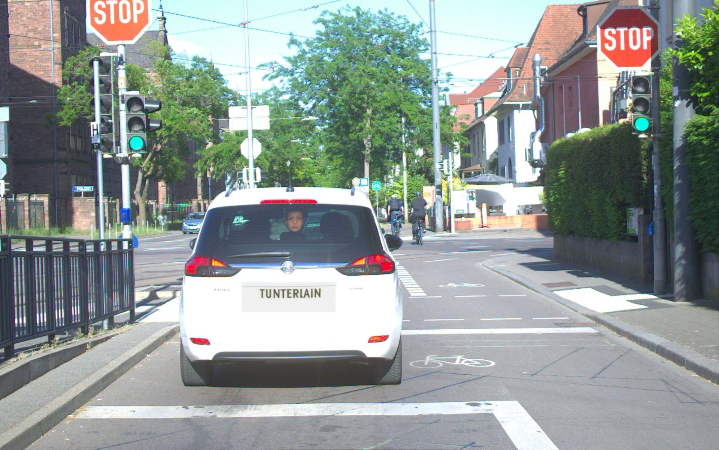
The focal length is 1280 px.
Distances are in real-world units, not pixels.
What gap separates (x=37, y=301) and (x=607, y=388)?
4.78m

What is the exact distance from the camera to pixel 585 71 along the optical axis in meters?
58.2

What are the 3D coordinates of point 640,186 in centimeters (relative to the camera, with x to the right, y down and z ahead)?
(451, -53, 2037)

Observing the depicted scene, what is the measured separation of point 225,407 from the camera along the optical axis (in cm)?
972

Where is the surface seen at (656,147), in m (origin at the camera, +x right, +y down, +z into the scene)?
(4.69, -1.13, 20.12)

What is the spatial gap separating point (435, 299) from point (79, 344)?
8565 millimetres

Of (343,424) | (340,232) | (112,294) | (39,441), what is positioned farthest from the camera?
(112,294)

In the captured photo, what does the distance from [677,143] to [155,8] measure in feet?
27.1

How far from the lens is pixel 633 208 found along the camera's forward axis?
21700 mm

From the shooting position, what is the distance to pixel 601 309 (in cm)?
1706

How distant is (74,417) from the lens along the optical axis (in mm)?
8925

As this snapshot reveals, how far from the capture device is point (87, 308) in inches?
497

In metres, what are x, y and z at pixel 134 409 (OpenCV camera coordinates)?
(-1.66, 1.40, 9.54)

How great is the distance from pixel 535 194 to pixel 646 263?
44.2 m

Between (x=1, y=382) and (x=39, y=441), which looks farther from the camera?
(x=1, y=382)

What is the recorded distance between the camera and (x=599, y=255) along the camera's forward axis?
80.8 ft

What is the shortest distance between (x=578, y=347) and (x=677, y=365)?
160 cm

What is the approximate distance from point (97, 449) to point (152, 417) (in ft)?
3.63

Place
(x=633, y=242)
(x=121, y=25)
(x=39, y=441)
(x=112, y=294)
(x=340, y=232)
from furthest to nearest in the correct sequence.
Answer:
(x=633, y=242), (x=121, y=25), (x=112, y=294), (x=340, y=232), (x=39, y=441)

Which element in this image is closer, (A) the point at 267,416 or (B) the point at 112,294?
(A) the point at 267,416

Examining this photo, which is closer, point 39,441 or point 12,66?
point 39,441

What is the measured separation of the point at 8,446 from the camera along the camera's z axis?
7.57 metres

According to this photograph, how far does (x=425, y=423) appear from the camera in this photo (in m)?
9.05
